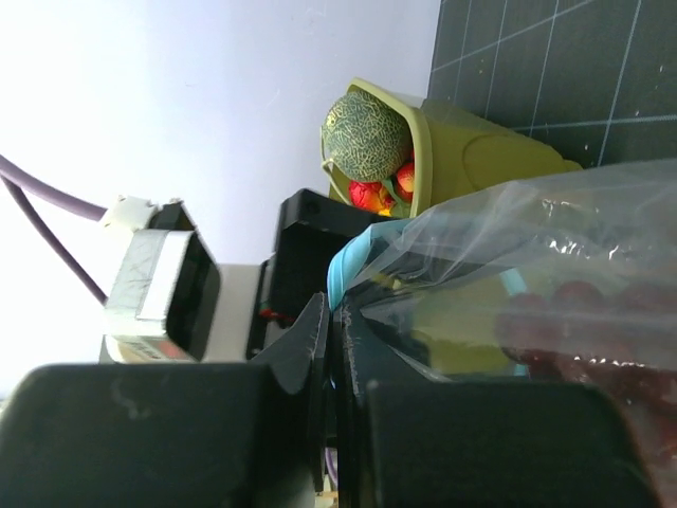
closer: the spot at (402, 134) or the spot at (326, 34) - the spot at (402, 134)
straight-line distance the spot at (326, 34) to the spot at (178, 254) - 69.2 centimeters
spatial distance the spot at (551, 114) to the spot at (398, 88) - 41.1 centimeters
